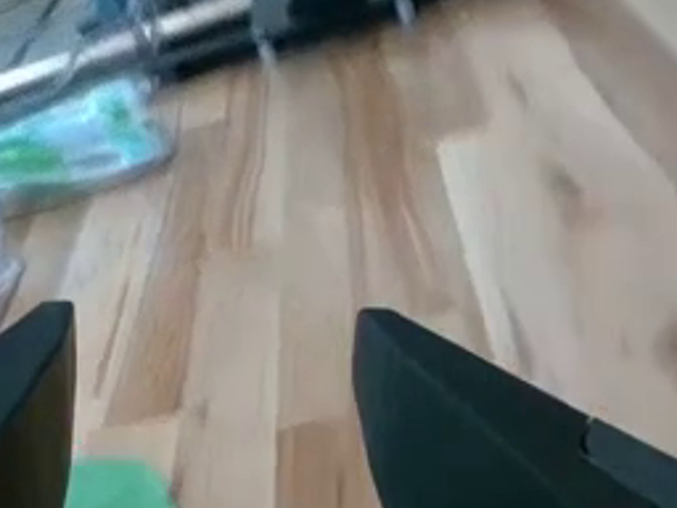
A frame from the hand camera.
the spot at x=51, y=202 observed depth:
22.8 inches
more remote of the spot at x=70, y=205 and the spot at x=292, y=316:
the spot at x=70, y=205
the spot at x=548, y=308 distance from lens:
14.7 inches
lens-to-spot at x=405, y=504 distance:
3.8 inches
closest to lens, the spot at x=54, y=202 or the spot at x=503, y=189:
the spot at x=503, y=189
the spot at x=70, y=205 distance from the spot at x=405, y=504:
20.5 inches
